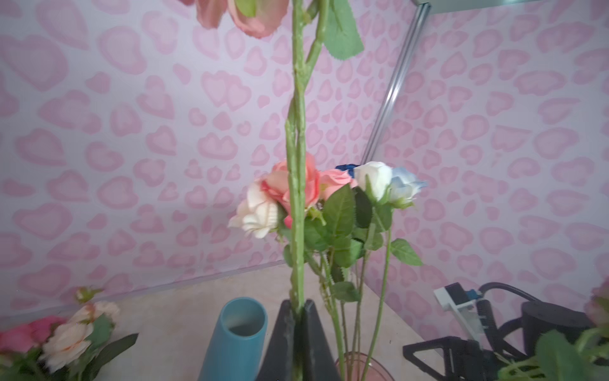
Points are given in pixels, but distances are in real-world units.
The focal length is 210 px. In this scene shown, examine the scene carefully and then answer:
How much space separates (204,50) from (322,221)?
0.444 meters

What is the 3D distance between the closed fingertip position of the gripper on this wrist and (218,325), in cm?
26.4

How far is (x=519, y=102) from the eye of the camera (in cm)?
57.3

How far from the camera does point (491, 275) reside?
608 mm

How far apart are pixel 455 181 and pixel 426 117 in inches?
8.90

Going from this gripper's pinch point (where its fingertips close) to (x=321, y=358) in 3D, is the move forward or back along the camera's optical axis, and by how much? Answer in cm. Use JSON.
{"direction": "back", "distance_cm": 3.1}

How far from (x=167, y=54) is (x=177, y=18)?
65 millimetres

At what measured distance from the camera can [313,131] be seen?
2.313 ft

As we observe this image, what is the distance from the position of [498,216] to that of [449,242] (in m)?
0.145

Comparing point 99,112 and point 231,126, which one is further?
point 231,126

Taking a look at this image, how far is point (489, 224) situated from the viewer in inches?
24.09

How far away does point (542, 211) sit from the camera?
0.539m

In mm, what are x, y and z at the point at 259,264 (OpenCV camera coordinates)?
(-134, 252, 782)

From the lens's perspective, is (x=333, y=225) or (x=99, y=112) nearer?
(x=333, y=225)

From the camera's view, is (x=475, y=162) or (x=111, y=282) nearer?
(x=111, y=282)

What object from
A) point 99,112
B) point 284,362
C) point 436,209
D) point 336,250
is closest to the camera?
point 284,362

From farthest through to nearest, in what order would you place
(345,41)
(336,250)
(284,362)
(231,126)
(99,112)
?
(231,126) → (99,112) → (336,250) → (345,41) → (284,362)

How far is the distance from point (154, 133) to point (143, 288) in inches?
15.17

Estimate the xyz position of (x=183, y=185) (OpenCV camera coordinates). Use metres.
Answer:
(-0.282, -0.011, 0.533)

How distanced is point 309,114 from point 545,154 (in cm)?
61.9

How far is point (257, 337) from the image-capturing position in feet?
0.963

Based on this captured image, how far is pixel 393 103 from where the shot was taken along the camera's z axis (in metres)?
0.818

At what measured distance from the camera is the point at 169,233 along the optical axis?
0.555 metres

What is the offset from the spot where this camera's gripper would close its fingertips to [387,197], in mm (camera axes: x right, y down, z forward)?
(139, -40, 229)

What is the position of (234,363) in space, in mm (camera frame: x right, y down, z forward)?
(-85, 220, 290)

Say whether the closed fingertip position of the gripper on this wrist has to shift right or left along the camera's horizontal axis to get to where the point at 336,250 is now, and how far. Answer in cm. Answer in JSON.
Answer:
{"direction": "right", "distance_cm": 4.5}

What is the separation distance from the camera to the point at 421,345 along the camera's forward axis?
347 millimetres
